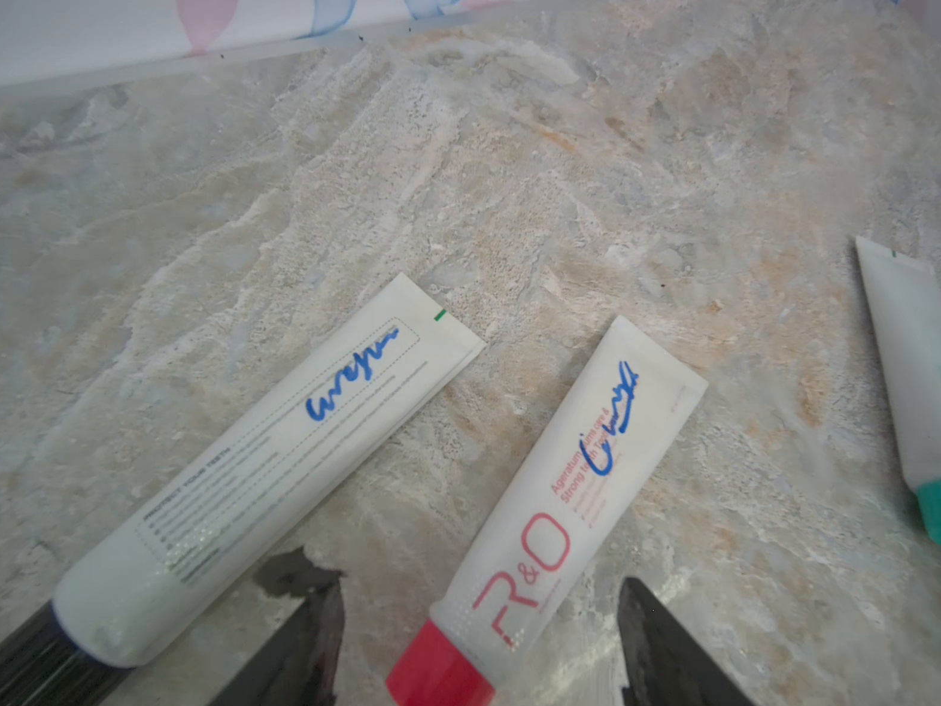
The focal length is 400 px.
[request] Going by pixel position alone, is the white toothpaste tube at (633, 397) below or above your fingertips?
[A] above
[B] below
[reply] [A] above
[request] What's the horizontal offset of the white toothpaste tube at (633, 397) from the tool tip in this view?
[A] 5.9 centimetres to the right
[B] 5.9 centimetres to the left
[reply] [A] 5.9 centimetres to the right
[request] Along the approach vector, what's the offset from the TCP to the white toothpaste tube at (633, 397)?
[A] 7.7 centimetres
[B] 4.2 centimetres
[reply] [A] 7.7 centimetres
